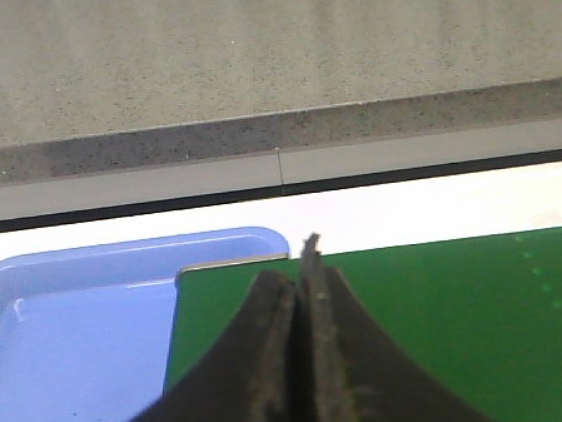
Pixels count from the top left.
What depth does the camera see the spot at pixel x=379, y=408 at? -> About 72 millimetres
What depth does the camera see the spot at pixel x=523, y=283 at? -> About 384 millimetres
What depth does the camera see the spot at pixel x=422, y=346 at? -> About 358 millimetres
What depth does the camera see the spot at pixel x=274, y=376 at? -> About 84 millimetres
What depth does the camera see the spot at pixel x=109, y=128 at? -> About 565 millimetres
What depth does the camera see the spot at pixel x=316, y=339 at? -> About 91 millimetres
